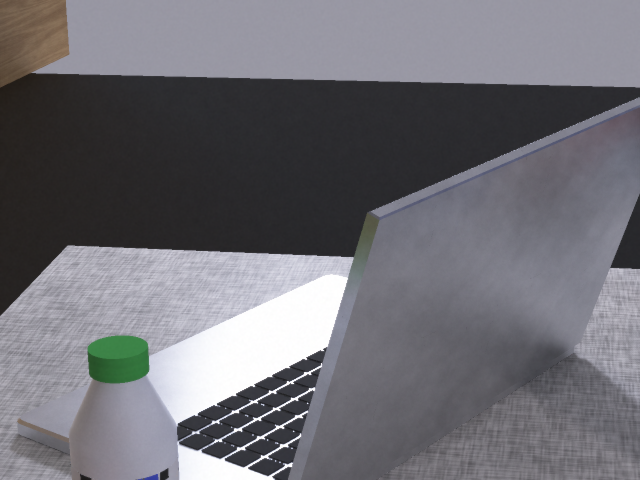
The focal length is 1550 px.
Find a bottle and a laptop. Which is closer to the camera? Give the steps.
Bottle: pixel (122, 418), depth ~ 76.0 cm
Laptop: pixel (406, 320), depth ~ 86.1 cm
Depths: 76.0 < 86.1
Answer: bottle
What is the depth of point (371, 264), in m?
0.791
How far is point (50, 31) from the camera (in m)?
5.656
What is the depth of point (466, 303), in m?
0.918
